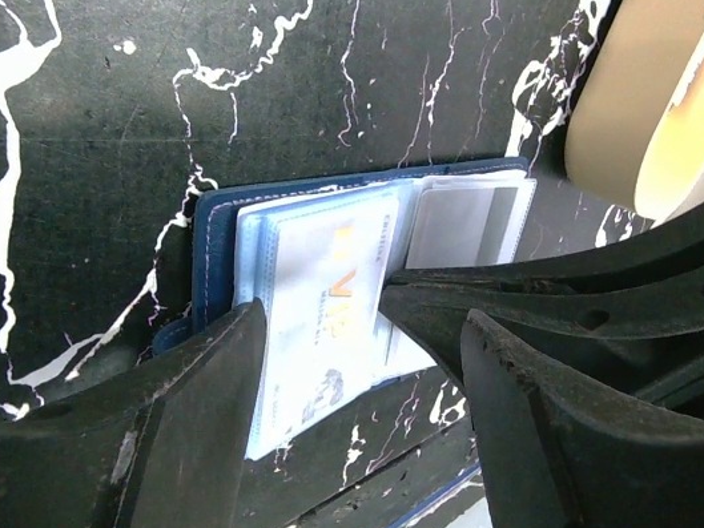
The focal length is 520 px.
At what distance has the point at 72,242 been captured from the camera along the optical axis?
12.5 centimetres

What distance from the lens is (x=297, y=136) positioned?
152 millimetres

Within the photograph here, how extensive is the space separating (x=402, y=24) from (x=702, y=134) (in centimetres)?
22.0

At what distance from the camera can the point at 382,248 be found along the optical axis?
0.607 feet

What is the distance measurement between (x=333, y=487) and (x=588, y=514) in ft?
0.720

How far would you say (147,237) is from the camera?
0.136 meters

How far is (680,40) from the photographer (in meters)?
0.207

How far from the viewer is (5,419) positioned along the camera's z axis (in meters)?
0.134

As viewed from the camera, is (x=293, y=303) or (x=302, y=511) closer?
(x=293, y=303)

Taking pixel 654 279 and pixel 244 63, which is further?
pixel 654 279

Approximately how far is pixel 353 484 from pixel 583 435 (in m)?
0.241

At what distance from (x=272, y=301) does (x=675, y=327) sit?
0.111 m

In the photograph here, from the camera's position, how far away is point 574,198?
0.296m

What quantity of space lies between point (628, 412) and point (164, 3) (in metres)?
0.120

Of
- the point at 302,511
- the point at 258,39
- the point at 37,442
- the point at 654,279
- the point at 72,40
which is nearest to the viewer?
the point at 37,442

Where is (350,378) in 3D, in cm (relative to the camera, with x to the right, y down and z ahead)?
(0.0, 4.5, 20.7)

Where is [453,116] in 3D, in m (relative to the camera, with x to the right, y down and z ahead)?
(0.038, -0.056, 0.194)

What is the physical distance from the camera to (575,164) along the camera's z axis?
25.1cm

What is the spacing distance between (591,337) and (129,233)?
0.129 meters

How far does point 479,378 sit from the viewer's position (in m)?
0.123

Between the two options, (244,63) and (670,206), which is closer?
(244,63)

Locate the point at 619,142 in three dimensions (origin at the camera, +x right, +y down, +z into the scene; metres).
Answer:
(0.119, -0.054, 0.226)

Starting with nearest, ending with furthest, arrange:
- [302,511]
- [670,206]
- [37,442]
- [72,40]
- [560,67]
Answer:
[37,442] < [72,40] < [560,67] < [302,511] < [670,206]
